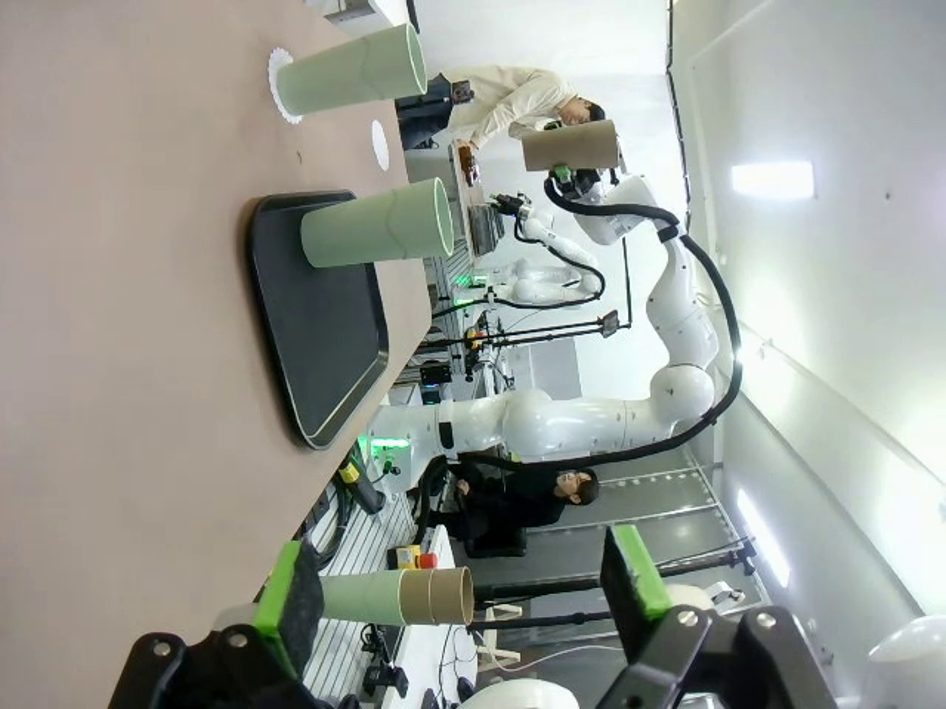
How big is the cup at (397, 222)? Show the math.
Actual span ≈ 16.9 cm
Opposite edges: (302, 235), (450, 216)
Span in the image = √((450 − 302)² + (235 − 216)²) = 149 px
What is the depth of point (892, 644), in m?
1.607
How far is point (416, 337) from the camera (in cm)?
102.5
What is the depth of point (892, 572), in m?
1.939
